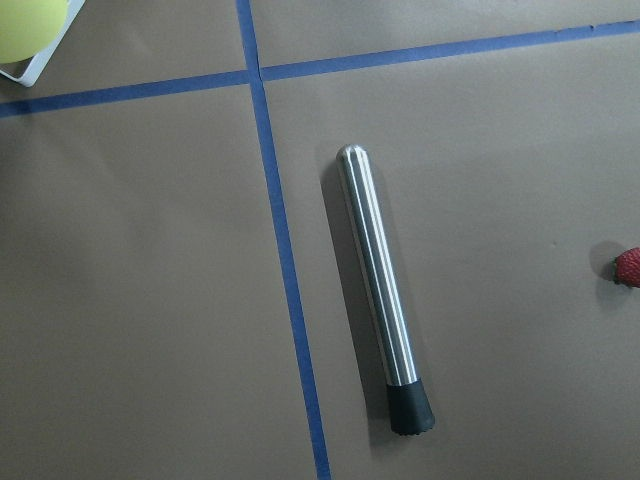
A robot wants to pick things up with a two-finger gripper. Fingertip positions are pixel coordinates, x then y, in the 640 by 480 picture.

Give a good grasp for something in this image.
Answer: [[350, 293], [408, 280]]

